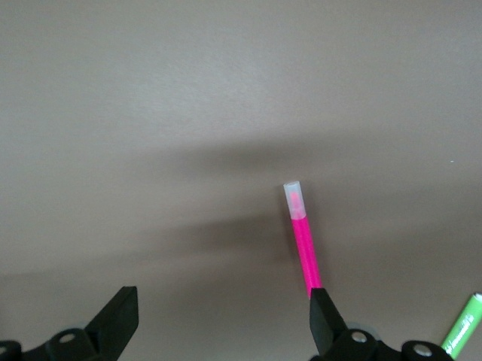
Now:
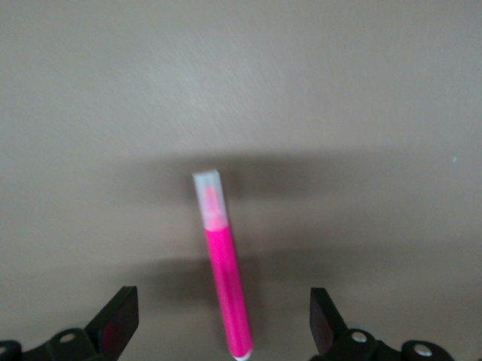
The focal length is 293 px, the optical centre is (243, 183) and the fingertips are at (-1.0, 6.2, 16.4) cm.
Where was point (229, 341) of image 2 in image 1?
[307, 282]
